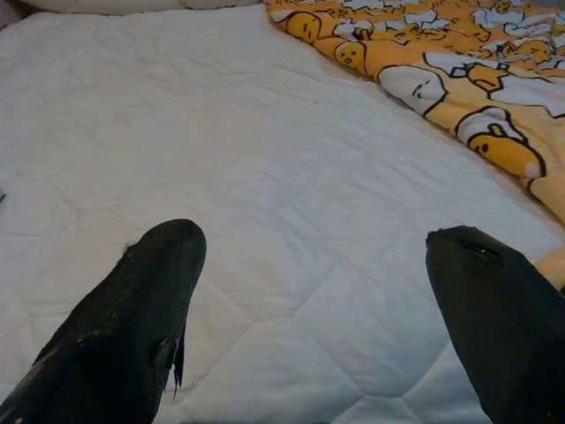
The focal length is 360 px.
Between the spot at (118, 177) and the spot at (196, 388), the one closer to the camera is the spot at (196, 388).
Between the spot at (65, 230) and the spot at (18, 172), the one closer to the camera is the spot at (65, 230).
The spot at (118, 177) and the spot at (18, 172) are 130 millimetres apart.
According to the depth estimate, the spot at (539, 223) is 394 millimetres from the camera.
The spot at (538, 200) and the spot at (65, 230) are 539 millimetres apart.
